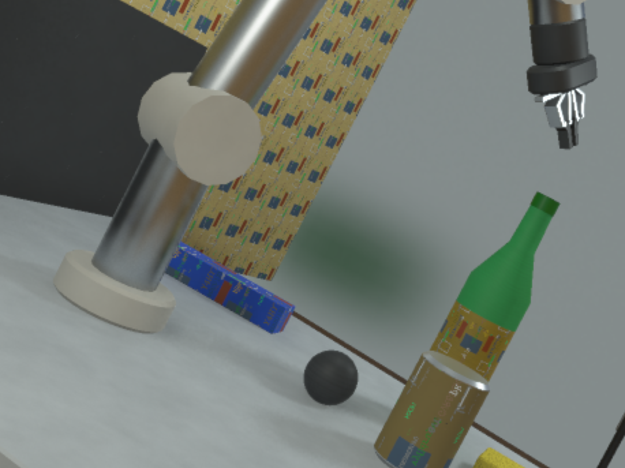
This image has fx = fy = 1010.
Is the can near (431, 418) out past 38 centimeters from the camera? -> yes
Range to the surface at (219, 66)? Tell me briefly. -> Somewhere near 95.8 centimeters.
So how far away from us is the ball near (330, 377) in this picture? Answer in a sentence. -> It's 101.7 centimeters away.
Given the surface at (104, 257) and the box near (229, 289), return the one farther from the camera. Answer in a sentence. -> The box near (229, 289) is the more distant one.
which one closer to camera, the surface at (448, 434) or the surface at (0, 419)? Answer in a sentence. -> That would be the surface at (0, 419).
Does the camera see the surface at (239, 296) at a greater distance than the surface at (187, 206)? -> yes
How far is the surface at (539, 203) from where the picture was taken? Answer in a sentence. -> It's 110.1 centimeters away.
